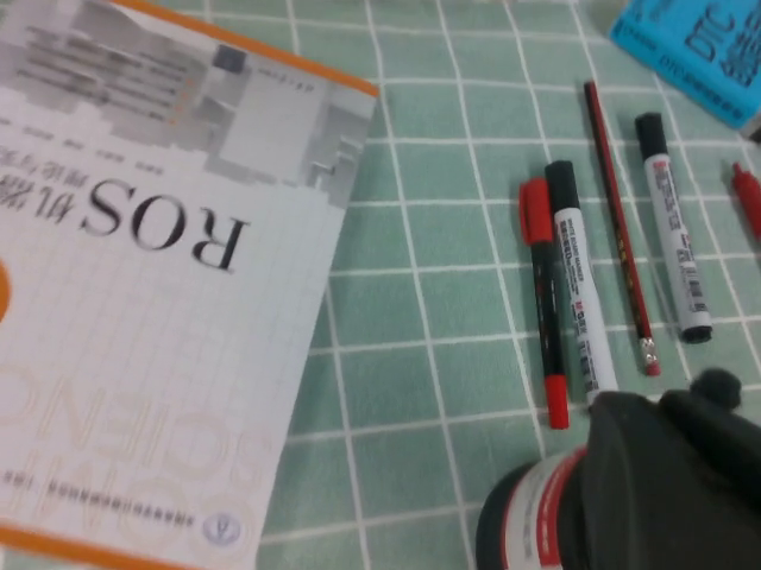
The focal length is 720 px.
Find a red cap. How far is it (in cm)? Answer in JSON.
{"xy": [535, 213], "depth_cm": 40.4}
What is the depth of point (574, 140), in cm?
45.0
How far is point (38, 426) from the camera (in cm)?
29.2
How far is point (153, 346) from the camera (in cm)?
31.7
